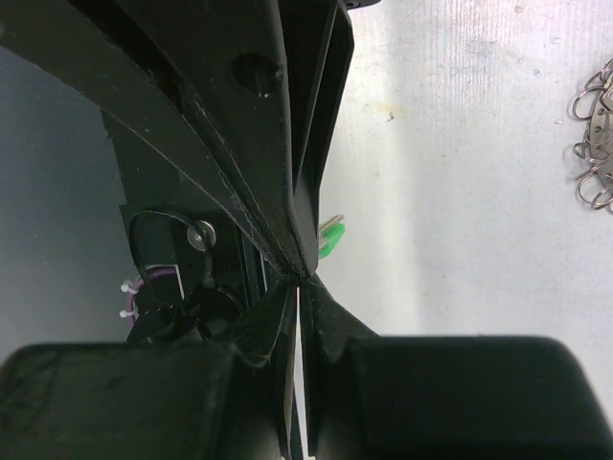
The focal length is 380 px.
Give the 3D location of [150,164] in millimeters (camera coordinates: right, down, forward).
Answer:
(-144, -60, 353)

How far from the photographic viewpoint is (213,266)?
0.358 meters

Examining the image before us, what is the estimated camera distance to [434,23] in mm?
264

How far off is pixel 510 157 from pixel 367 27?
143 millimetres

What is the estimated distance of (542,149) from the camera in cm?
27.0

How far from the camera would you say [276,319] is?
0.301 feet

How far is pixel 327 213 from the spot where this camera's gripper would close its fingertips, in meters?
0.180

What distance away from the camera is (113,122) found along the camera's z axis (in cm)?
35.0

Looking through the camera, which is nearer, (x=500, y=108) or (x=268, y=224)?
(x=268, y=224)

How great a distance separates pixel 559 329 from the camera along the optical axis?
0.996 feet

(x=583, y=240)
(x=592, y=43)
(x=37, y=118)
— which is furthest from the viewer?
(x=37, y=118)

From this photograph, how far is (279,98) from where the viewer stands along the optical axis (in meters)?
0.067

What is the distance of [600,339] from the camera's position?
11.73 inches

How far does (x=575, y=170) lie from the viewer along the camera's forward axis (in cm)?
26.8

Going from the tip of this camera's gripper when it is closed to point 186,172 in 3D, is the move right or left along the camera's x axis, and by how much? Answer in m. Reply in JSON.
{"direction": "left", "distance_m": 0.025}

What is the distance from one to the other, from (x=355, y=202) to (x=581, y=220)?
168mm

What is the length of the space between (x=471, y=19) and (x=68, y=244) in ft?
1.431

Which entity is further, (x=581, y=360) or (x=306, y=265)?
(x=581, y=360)

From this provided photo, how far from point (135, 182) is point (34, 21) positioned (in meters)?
0.335

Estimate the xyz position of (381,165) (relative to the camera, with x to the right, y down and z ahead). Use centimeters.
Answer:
(6.2, -5.1, 30.2)

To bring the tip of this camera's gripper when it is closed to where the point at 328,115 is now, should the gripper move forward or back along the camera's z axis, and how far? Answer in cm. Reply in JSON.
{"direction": "back", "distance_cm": 3.3}

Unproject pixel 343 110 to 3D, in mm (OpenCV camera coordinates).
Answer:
(31, -93, 297)

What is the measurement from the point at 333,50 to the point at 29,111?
0.394m

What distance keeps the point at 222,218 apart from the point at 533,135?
0.256 metres

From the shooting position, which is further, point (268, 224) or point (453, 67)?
point (453, 67)

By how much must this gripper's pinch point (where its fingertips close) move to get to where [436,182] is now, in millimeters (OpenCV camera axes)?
(106, -55, 146)

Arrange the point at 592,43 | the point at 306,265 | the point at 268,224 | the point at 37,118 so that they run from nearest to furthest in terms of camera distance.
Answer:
the point at 268,224 < the point at 306,265 < the point at 592,43 < the point at 37,118
